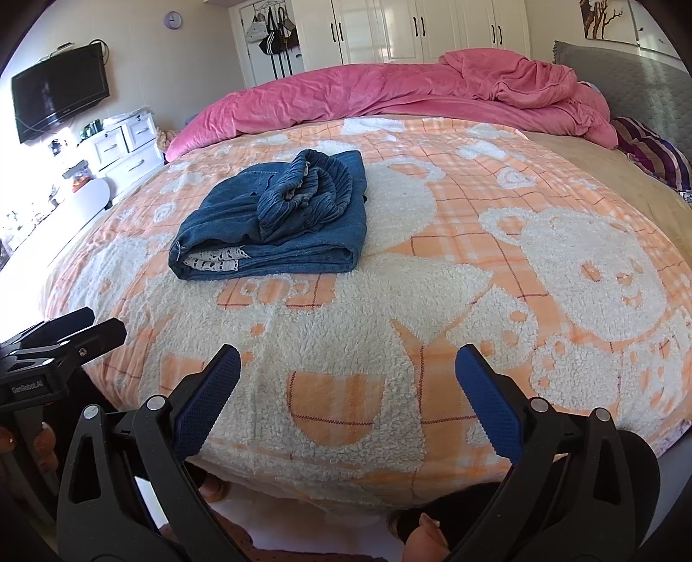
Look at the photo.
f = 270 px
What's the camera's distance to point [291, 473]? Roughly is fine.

0.13 m

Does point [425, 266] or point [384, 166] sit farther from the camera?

point [384, 166]

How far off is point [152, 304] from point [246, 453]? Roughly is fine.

0.18 m

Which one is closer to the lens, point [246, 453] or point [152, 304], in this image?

point [246, 453]

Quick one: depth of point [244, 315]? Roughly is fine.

0.19 m

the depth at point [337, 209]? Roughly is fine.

0.24 m

